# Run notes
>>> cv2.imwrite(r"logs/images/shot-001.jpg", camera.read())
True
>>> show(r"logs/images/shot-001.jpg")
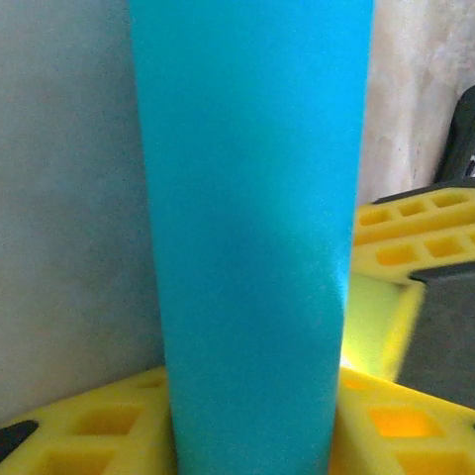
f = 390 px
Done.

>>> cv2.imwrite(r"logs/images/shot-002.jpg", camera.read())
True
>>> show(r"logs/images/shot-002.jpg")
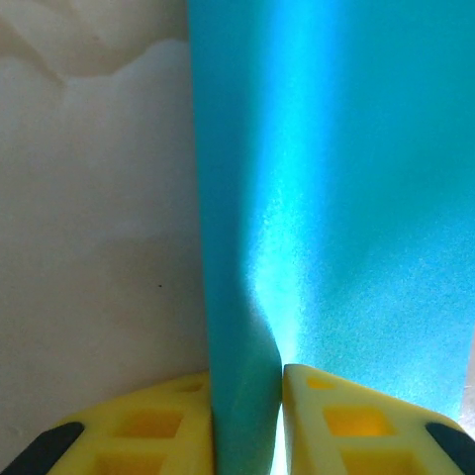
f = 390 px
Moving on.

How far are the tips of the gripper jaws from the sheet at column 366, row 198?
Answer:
Around 2.0 inches to the sheet at column 366, row 198.
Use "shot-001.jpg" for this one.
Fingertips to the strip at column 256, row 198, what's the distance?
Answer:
I'd put it at 2.3 inches.
